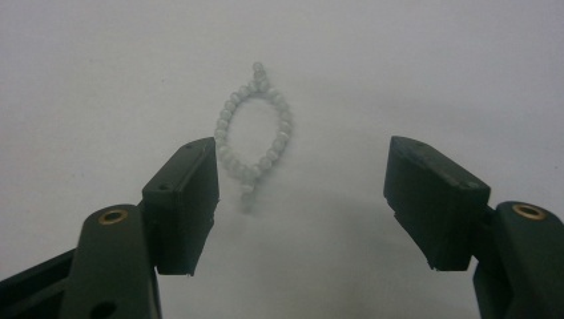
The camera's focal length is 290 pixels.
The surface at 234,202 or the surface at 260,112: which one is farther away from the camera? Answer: the surface at 260,112
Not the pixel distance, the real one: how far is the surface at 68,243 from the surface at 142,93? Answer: roughly 8.5 centimetres
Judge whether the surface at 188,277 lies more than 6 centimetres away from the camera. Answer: yes
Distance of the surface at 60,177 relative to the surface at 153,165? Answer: roughly 4.8 centimetres
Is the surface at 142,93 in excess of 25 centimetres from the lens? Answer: no
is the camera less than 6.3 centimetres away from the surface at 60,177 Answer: no
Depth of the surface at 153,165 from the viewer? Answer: roughly 14.3 centimetres
